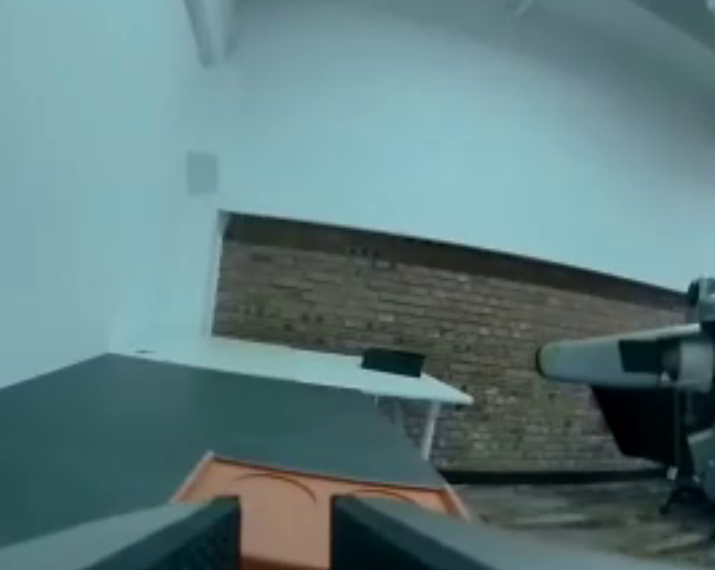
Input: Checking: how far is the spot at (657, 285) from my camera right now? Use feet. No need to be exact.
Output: 8
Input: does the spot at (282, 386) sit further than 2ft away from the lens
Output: Yes.
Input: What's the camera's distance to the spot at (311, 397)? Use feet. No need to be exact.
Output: 3
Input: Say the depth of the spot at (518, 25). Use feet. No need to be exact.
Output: 7
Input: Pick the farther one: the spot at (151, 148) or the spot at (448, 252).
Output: spot at (448, 252)
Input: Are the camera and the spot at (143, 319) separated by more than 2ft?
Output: Yes.
